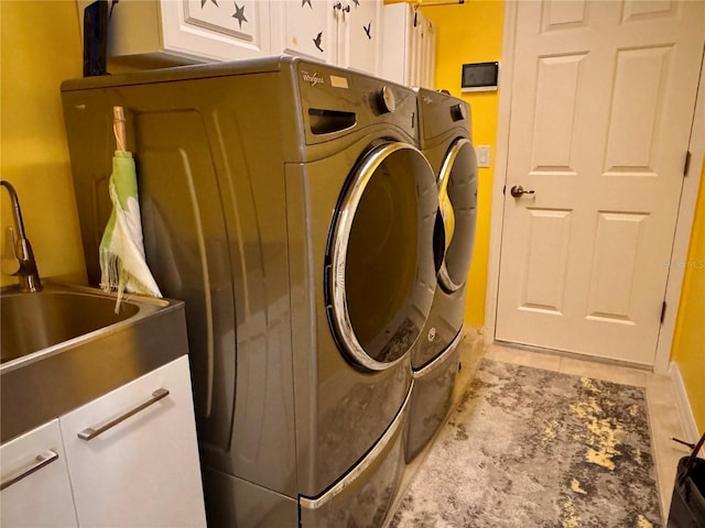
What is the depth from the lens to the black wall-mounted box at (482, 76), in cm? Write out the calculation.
Edge pixels: (460, 76), (499, 76)
Actual size across the line of sight ≈ 21.1 cm
Size in pixels = 499 − 460 = 39 px
Focal length ≈ 460 px
Depth = focal length × actual size ÷ size in pixels = 460 × 21.1 ÷ 39 = 248.9 cm
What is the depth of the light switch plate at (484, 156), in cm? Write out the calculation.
Edge pixels: (483, 145), (483, 167)
Actual size across the line of sight ≈ 13.1 cm
Size in pixels = 167 − 145 = 22 px
Depth = focal length × actual size ÷ size in pixels = 460 × 13.1 ÷ 22 = 273.9 cm
